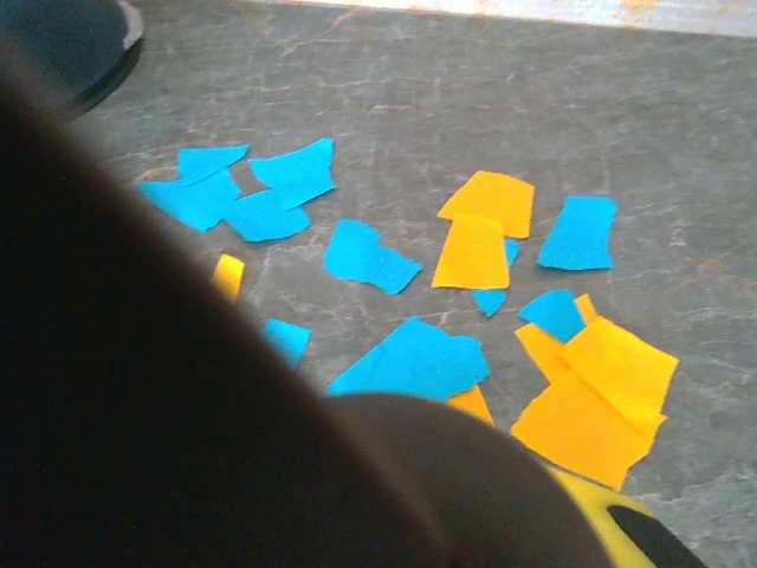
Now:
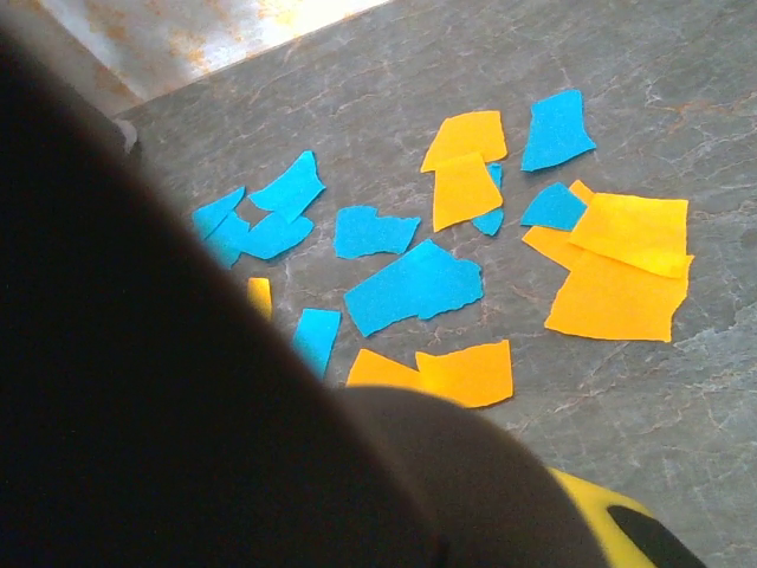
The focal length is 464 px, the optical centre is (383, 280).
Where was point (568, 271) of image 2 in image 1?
[548, 383]
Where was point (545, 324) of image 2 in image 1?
[511, 429]
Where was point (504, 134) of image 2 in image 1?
[531, 214]
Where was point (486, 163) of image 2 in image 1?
[505, 237]
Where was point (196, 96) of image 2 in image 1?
[224, 18]
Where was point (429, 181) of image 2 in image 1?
[443, 230]
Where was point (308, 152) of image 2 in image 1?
[328, 139]
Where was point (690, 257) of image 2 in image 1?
[662, 416]
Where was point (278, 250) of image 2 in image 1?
[264, 235]
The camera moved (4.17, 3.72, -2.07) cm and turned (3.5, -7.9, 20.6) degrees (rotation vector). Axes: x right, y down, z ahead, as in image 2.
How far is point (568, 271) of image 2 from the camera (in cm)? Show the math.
Match in image 1: (548, 383)
Lens distortion: small
Corrected for the turn = (548, 383) rotated by (-3.5, 7.9, -20.6) degrees = (659, 338)
Shift in x = 659 - 568 = 91 px
Pixels from centre = 659 - 383 = 276 px
Depth = (focal length × move right - pixels from centre × move ahead) / shift = (464 × 4.17 - 276 × (-2.07)) / 91 = (1934.88 - (-571.32)) / 91 = 2506.2 / 91 = 27.5 cm
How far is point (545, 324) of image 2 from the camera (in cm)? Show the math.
Match in image 1: (511, 429)
Lens distortion: small
Corrected for the turn = (511, 429) rotated by (-3.5, 7.9, -20.6) degrees = (639, 399)
Shift in x = 639 - 545 = 94 px
Pixels from centre = 639 - 383 = 256 px
Depth = (focal length × move right - pixels from centre × move ahead) / shift = (464 × 4.17 - 256 × (-2.07)) / 94 = (1934.88 - (-529.92)) / 94 = 2464.8 / 94 = 26.2 cm
